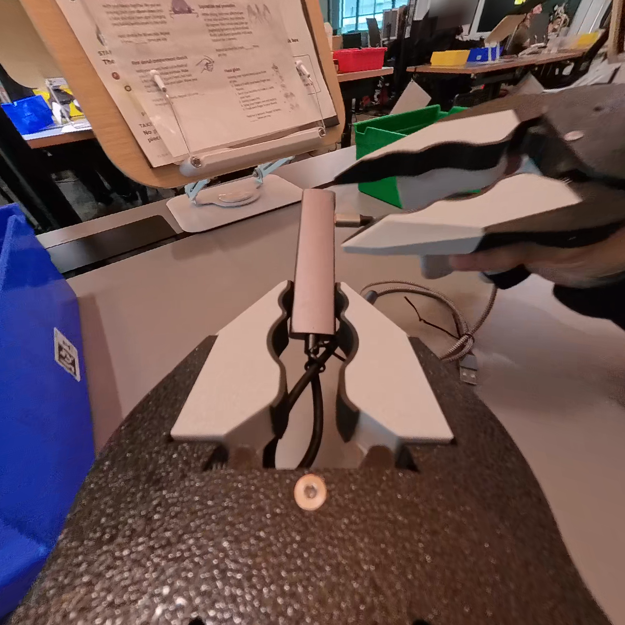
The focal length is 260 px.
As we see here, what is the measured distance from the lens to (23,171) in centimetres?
52.1

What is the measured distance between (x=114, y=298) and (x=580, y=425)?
17.32 inches

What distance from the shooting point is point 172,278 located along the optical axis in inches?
12.77

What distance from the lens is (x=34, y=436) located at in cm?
13.1

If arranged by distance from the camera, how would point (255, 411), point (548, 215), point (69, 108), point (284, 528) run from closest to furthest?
1. point (284, 528)
2. point (255, 411)
3. point (548, 215)
4. point (69, 108)

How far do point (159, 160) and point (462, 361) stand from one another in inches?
14.44

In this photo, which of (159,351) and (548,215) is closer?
(548,215)

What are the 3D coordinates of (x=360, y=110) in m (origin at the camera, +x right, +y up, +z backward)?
(0.870, 3.642, -4.720)

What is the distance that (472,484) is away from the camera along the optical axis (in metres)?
0.055

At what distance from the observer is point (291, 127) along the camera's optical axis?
362 mm

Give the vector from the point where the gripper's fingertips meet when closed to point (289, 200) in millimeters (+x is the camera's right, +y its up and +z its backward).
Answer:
(-41, 183, -309)

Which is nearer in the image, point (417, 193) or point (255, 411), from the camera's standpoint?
point (255, 411)

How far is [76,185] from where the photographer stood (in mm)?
2621

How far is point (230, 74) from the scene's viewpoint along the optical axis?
1.051 ft

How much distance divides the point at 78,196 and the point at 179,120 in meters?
3.069

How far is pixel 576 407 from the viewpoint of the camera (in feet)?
0.619

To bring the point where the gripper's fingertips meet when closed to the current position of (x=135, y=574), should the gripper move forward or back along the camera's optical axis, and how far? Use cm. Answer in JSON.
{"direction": "back", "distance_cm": 11.2}

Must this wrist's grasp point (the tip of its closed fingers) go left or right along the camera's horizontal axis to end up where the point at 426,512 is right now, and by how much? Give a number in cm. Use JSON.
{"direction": "right", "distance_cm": 2.1}

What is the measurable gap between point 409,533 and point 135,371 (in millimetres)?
254

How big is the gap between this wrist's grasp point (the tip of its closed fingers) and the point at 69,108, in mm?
1878

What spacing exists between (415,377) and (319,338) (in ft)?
0.166

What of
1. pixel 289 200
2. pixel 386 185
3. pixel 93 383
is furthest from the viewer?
pixel 289 200

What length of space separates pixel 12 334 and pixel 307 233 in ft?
0.578

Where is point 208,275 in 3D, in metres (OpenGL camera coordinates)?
(-0.129, 0.045, -0.324)

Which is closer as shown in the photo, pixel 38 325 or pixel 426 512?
pixel 426 512

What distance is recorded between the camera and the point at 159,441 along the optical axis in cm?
6.2

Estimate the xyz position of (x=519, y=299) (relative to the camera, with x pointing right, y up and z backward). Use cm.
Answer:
(21.1, 1.3, -26.7)
